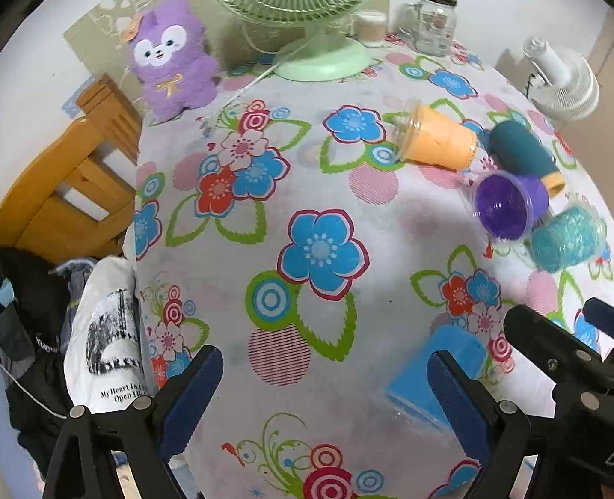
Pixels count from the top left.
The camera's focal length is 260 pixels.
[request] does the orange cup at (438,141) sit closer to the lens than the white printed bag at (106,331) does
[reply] Yes.
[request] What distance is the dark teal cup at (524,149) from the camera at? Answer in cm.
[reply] 21.6 centimeters.
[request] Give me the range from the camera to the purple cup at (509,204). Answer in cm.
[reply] 20.2 centimeters.
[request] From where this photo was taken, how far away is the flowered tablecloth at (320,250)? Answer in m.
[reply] 0.257 meters.
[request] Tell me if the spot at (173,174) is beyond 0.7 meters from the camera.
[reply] No.
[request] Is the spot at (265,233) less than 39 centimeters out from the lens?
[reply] Yes.
